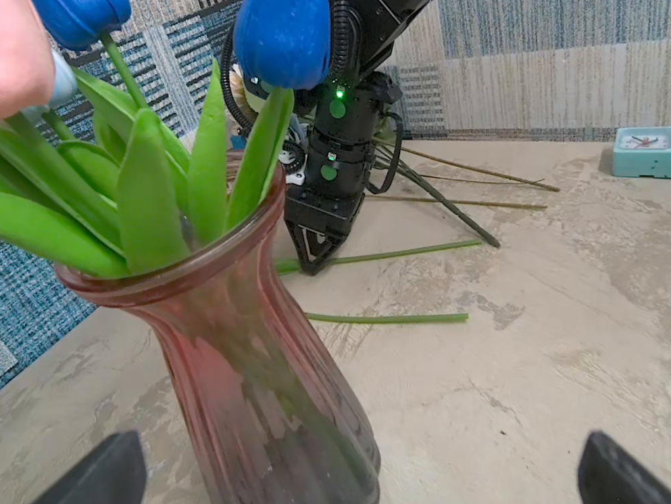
If the pink vase seen at (280,429) were in the middle of the frame, which direction, right or left, would the camera turn to put the blue rose seen at (81,1) there instead?
=> left
If the pink vase seen at (280,429) were in the middle of the frame, which direction, right or left, would the camera turn to put the blue rose seen at (81,1) there instead?
=> left
Rotating the picture 90 degrees counterclockwise, which would sit farther right, the blue rose seen at (81,1) or the pink vase seen at (280,429)?
=> the pink vase
